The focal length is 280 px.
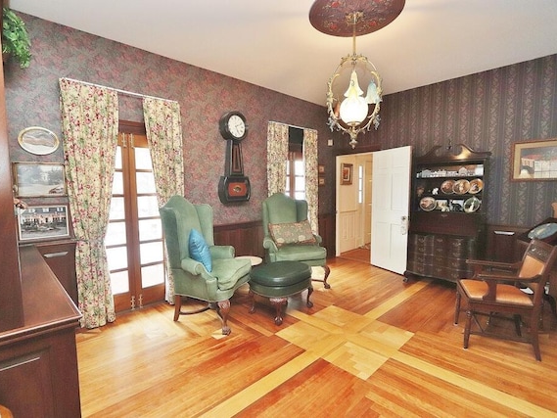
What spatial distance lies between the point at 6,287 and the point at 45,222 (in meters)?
2.07

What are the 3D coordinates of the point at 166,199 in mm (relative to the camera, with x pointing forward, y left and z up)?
(3230, 1314, 114)

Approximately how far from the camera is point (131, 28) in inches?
106

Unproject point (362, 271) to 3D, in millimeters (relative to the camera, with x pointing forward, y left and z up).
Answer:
(4567, -1390, -1038)

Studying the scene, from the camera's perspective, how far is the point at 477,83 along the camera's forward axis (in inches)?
153

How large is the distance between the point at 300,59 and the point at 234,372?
3456mm

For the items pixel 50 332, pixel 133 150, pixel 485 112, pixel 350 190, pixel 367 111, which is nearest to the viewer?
pixel 50 332

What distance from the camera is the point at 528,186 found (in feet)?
11.7

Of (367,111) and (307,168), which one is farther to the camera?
(307,168)

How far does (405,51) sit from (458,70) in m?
1.10

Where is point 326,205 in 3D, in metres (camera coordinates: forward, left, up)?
(5.43, -0.94, 0.08)

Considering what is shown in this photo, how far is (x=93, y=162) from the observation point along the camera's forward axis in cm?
272

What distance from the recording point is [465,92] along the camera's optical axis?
13.1ft

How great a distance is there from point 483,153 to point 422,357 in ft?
9.06

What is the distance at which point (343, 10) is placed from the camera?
2.21 m

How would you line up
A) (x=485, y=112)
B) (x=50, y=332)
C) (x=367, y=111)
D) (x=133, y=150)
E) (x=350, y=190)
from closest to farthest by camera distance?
(x=50, y=332) → (x=367, y=111) → (x=133, y=150) → (x=485, y=112) → (x=350, y=190)

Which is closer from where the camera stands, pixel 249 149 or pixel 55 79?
pixel 55 79

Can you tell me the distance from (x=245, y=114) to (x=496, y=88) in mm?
3460

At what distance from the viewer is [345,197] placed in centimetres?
577

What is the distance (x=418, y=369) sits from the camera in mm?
2127

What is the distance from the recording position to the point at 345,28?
8.11 ft

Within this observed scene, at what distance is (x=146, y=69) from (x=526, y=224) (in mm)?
5050

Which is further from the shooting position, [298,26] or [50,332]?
[298,26]
